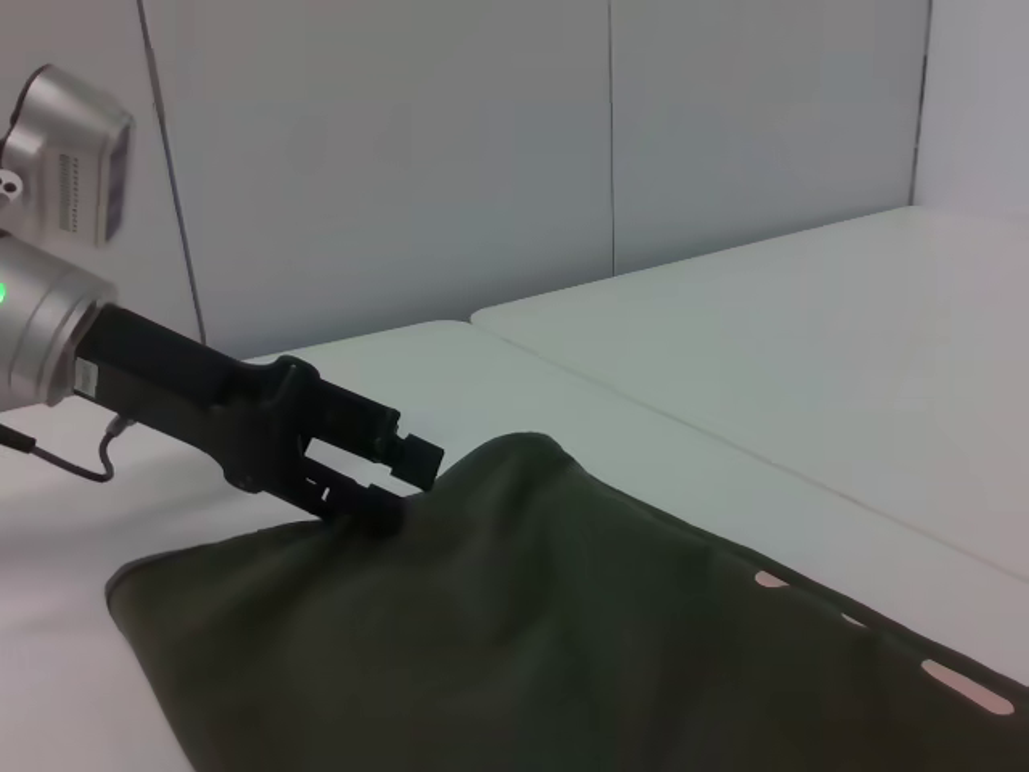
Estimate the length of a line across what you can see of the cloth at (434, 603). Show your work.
Physical size ~ 32.6 cm
Opposite edges: (110, 603), (856, 603)
Size in the image = 856 - 110 = 746 px
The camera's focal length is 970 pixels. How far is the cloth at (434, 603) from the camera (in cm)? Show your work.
Depth = focal length * physical size / size in the image = 970 * 32.6 / 746 = 42.4 cm
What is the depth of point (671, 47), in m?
0.897
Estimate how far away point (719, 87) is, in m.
0.941
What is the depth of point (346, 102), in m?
0.758
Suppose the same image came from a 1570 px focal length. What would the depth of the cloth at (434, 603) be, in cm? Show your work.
Depth = focal length * physical size / size in the image = 1570 * 32.6 / 746 = 68.6 cm
